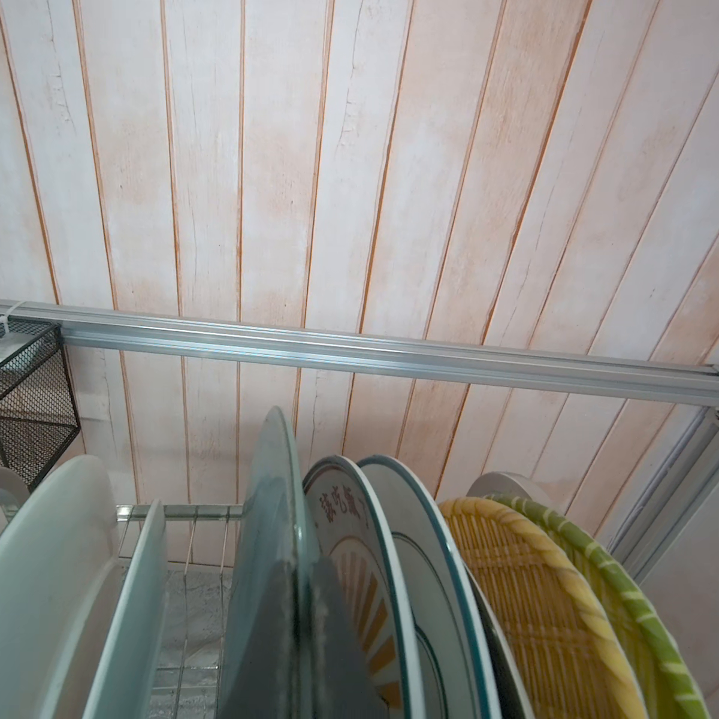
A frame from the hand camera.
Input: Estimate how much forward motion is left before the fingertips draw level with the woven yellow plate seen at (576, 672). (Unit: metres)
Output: about 0.022 m
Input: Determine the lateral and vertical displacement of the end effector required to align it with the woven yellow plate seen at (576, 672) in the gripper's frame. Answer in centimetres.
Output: right by 10.1 cm, then down by 7.7 cm
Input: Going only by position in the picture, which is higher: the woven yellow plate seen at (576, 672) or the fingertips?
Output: the fingertips
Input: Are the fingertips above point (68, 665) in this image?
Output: yes
